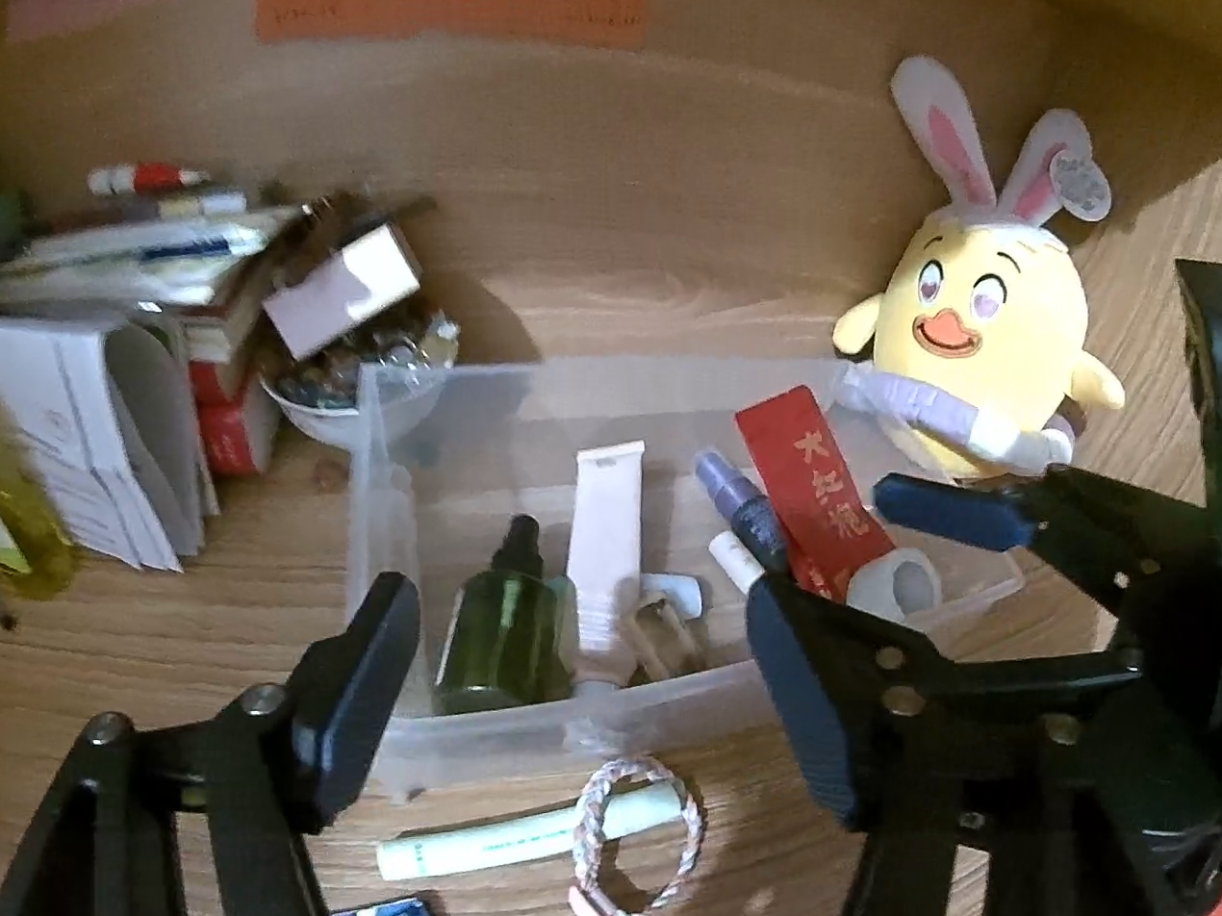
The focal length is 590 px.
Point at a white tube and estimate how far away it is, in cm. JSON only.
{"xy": [603, 571], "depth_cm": 24.3}
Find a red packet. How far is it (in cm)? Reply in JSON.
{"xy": [790, 445], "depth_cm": 25.8}
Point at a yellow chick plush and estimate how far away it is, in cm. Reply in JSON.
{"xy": [978, 314], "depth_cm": 28.8}
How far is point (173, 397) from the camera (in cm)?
21.6
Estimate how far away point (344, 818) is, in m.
0.17
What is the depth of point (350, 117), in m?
0.27
